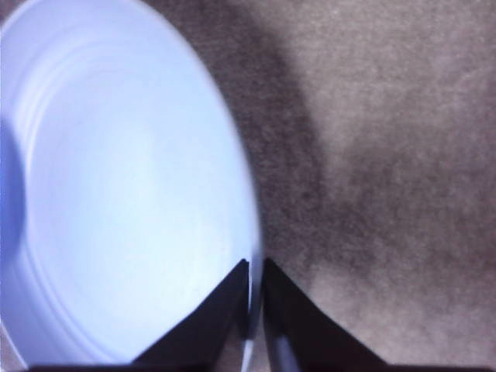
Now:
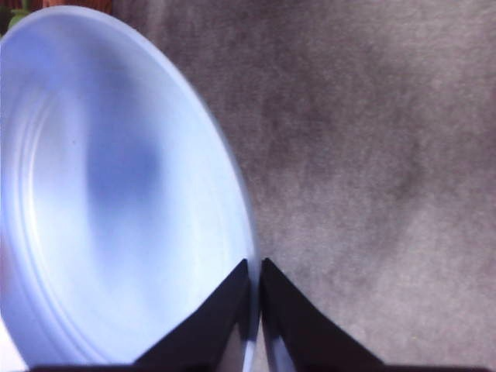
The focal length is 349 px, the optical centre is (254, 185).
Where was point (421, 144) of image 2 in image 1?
[379, 258]
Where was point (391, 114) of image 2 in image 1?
[337, 210]
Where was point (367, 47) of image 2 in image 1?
[302, 113]
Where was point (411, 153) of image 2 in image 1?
[365, 268]
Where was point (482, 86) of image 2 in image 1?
[464, 187]
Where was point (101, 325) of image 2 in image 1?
out of view
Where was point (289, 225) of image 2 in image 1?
hidden
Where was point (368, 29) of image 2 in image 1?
[303, 87]
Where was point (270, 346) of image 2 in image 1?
on the gripper
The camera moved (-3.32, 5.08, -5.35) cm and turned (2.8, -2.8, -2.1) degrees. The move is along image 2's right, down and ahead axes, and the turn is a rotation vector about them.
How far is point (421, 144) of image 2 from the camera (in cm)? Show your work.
Same point in image 1: (379, 258)
Lens distortion: small
Without the rotation = (379, 258) rotated by (-2.8, 2.8, 2.1) degrees = (397, 283)
Parallax in y = 283 - 144 = 139 px
Pixels from centre = 283 - 185 = 98 px
Depth = (focal length * move down - pixels from centre * move ahead) / parallax = (349 * 5.08 - 98 * (-5.35)) / 139 = (1772.92 - (-524.3)) / 139 = 2297.22 / 139 = 16.5 cm
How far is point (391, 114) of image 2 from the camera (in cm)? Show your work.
Same point in image 1: (337, 210)
Lens distortion: small
Without the rotation = (337, 210) rotated by (-2.8, 2.8, 2.1) degrees = (354, 231)
Parallax in y = 231 - 114 = 117 px
Pixels from centre = 231 - 185 = 46 px
Depth = (focal length * move down - pixels from centre * move ahead) / parallax = (349 * 5.08 - 46 * (-5.35)) / 117 = (1772.92 - (-246.1)) / 117 = 2019.02 / 117 = 17.3 cm
